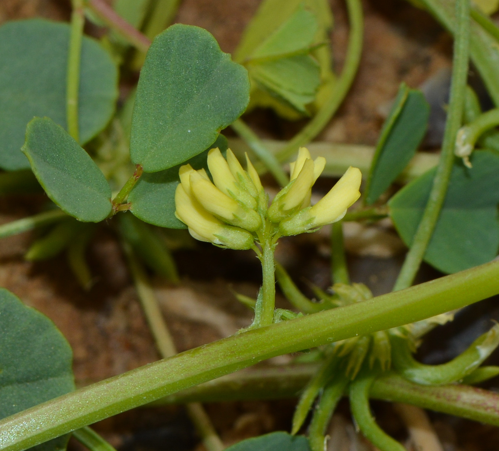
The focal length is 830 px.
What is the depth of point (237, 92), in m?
0.059
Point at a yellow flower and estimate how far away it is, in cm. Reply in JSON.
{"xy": [326, 206], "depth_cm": 5.8}
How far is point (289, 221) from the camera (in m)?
0.058
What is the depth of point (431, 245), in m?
0.074
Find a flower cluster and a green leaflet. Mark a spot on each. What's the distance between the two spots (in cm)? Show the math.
Flower cluster: at (250, 205), depth ≈ 5.8 cm
Green leaflet: at (184, 97), depth ≈ 6.0 cm
Difference across the image ≈ 0.9 cm
Depth difference = 6.0 − 5.8 = 0.2 cm
Distance = √(difference across the image² + depth difference²) = √(0.9² + 0.2²) = 0.9 cm
